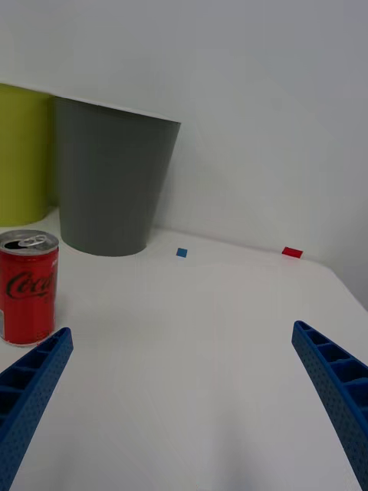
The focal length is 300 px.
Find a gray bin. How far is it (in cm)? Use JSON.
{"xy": [110, 179], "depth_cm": 44.1}
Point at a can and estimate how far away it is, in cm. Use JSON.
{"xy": [28, 268], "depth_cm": 25.6}
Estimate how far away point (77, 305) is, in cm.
36.7
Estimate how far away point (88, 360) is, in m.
0.29
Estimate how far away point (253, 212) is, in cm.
65.5
